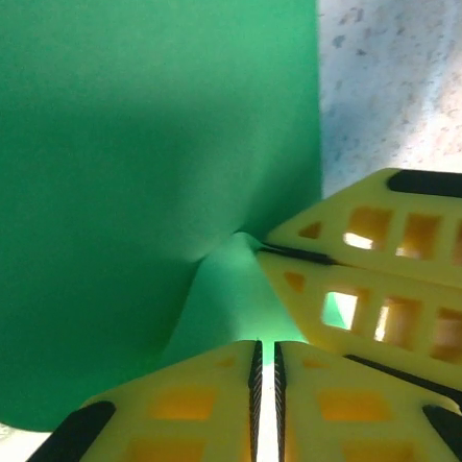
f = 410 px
How far left/right must the TCP travel to sit in line with the paper at [116, 148]?
[A] 2.7 cm left
[B] 2.7 cm right
[A]
